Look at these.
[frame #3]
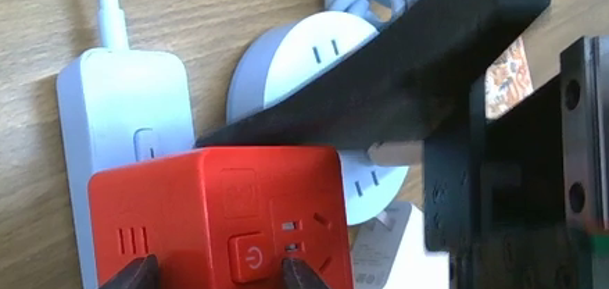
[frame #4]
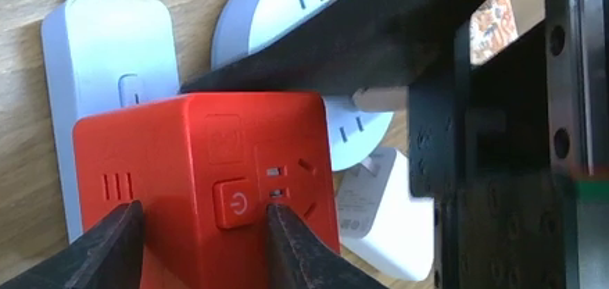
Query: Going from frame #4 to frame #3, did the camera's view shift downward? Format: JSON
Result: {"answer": "no"}
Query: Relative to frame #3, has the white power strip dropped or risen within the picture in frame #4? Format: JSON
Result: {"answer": "risen"}
